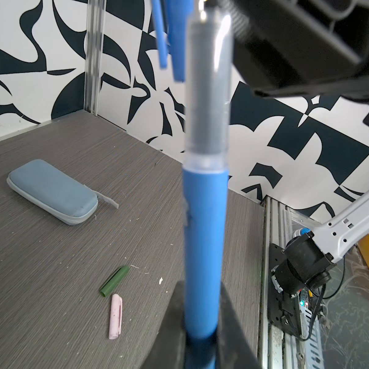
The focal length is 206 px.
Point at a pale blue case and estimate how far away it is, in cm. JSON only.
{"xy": [51, 191], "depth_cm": 40.8}
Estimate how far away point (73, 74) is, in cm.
66.8
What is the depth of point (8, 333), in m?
0.275
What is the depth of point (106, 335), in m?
0.310
